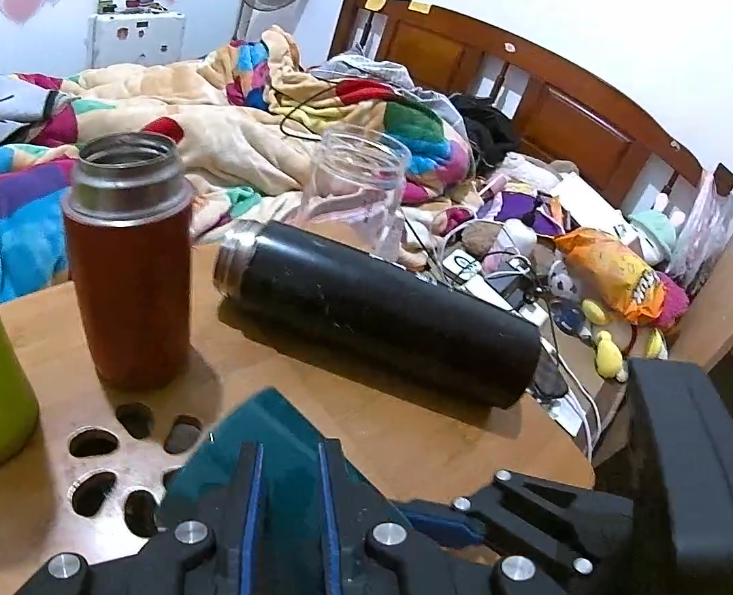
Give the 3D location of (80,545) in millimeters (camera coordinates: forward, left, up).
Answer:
(128, 123, -108)

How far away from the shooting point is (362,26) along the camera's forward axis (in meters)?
1.42

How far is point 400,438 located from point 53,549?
19.7 centimetres

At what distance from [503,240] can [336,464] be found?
73.9cm

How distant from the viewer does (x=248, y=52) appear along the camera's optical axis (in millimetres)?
851

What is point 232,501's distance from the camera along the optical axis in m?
0.08

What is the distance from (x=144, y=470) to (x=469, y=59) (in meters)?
1.42

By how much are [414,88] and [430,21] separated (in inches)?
24.98

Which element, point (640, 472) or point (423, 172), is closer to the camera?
point (640, 472)

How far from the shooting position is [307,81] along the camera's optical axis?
768mm

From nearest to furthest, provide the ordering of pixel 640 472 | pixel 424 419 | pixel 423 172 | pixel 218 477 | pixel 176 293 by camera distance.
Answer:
pixel 640 472 < pixel 218 477 < pixel 176 293 < pixel 424 419 < pixel 423 172

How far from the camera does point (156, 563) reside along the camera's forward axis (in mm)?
57

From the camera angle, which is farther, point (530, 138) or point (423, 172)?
point (530, 138)

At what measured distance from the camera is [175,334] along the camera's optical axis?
19.8 centimetres

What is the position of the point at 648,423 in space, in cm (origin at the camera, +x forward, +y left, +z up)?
(7.8, -6.7, -2.6)

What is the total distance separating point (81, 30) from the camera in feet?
4.29

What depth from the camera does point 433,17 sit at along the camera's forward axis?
1.21m

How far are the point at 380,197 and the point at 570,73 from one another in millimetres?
1113

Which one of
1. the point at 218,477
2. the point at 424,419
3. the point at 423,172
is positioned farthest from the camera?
the point at 423,172

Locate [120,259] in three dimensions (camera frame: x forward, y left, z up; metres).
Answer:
(0.147, 0.097, 0.018)

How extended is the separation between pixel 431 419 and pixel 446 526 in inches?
4.12

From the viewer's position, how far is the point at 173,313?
0.616 ft

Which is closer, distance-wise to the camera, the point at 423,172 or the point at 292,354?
the point at 292,354
